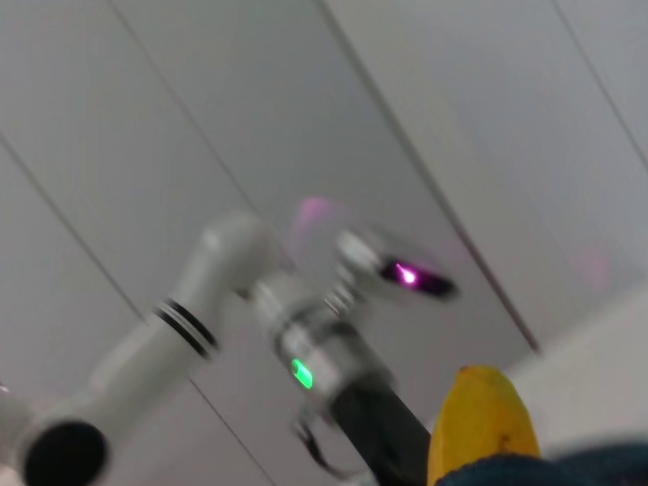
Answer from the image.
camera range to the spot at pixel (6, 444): 45 centimeters
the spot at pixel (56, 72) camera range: 131 centimeters
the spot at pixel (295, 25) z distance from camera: 132 centimeters
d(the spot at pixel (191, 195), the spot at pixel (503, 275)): 68 centimeters
